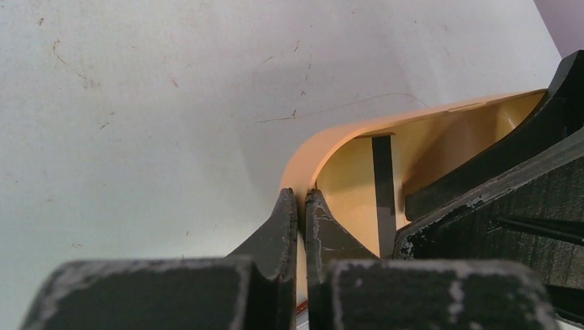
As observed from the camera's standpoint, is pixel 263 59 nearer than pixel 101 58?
No

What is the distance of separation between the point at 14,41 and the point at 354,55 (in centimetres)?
24.1

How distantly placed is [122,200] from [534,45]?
0.46 meters

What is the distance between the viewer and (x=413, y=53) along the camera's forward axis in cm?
32.3

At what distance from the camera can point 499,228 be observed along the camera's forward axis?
0.11m

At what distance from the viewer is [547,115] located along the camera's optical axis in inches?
6.52

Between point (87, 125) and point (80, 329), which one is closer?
point (80, 329)

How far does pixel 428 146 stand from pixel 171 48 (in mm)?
188

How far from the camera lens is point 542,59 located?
1.267ft

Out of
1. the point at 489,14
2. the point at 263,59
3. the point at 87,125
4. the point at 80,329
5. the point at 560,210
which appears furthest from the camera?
the point at 489,14

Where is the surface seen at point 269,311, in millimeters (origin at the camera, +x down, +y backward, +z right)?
(20, -49, -3)

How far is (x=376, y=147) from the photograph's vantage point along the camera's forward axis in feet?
0.60

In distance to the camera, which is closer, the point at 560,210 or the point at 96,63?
the point at 560,210

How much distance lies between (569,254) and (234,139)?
19.6 centimetres

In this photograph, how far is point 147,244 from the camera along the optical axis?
0.21m

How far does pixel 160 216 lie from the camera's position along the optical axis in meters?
0.22

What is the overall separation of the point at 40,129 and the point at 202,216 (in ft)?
0.35

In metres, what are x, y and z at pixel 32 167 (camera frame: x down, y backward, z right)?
(0.001, -0.203, -0.148)

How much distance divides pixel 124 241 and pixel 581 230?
0.702ft

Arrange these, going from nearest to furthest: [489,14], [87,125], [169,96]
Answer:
[87,125] → [169,96] → [489,14]

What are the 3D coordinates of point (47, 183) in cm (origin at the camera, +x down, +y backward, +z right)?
(1.0, -20.3, -14.0)

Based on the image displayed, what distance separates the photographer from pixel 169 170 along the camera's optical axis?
225 millimetres

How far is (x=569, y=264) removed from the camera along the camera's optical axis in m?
0.10
